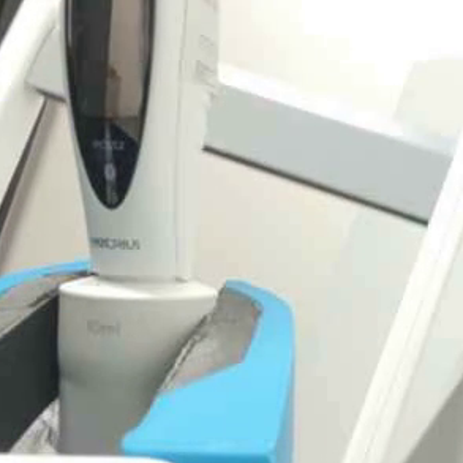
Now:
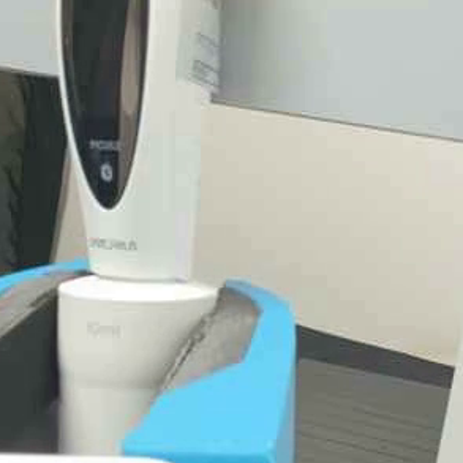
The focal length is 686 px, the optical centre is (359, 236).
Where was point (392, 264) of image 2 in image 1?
hidden
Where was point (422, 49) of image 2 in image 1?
[310, 143]
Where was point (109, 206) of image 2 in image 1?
moved
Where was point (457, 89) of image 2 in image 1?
[321, 162]
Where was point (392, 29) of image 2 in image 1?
[299, 132]
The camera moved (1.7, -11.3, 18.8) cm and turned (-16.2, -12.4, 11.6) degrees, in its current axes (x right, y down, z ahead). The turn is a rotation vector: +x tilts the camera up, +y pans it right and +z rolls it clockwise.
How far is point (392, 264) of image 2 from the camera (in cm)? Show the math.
Same point in image 1: hidden, so can't triangulate
Estimated depth ≈ 96.4 cm
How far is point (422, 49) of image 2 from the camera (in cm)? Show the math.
Same point in image 1: (310, 143)
Lens distortion: small
With the camera's turn undone = (310, 143) rotated by (16.2, 12.4, -11.6) degrees = (421, -71)
Disparity in y = -71 - 49 = -120 px
Pixels from centre = -71 - 236 = -307 px
Depth = (focal length · move down - pixels from centre · move ahead) / disparity = (686 · (-11.3) - (-307) · 18.8) / (-120) = (-7751.8 - (-5771.6)) / (-120) = -1980.2 / (-120) = 16.5 cm
